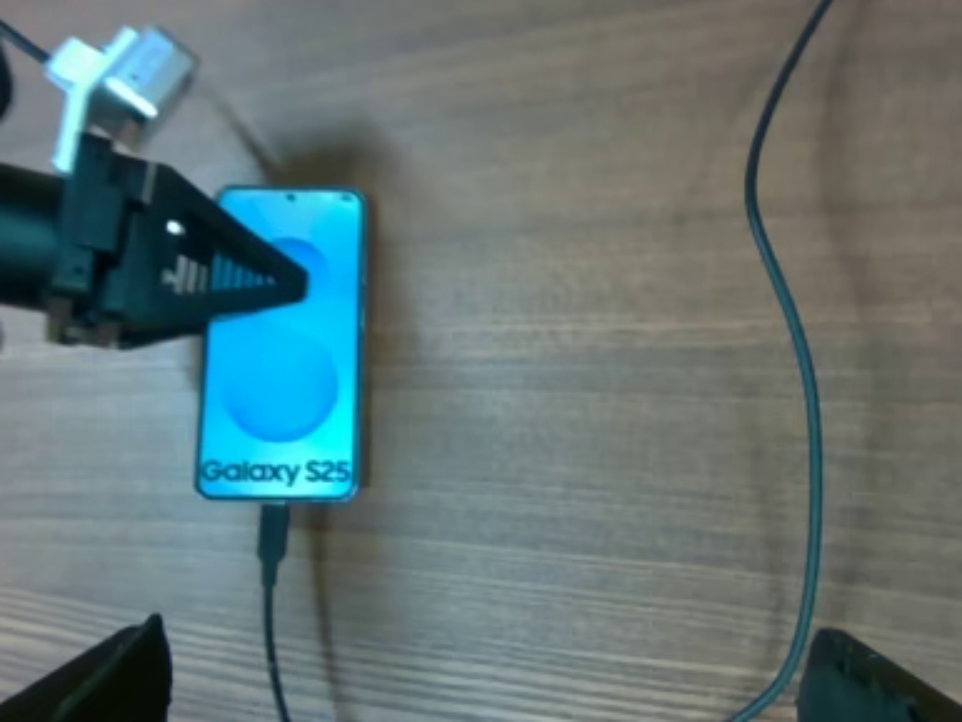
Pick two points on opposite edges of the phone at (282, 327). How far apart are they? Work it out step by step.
Actual span ≈ 13.9 cm
Opposite edges: (276, 501), (288, 192)
Apparent span = √((288 − 276)² + (501 − 192)²) = 309 px
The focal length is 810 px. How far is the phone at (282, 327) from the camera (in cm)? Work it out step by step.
Depth = focal length × actual span ÷ apparent span = 810 × 13.9 ÷ 309 = 36.4 cm
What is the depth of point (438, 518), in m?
0.34
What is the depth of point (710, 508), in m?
0.30
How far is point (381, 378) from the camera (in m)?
0.36
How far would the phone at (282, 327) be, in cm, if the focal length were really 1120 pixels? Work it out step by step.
Depth = focal length × actual span ÷ apparent span = 1120 × 13.9 ÷ 309 = 50.4 cm
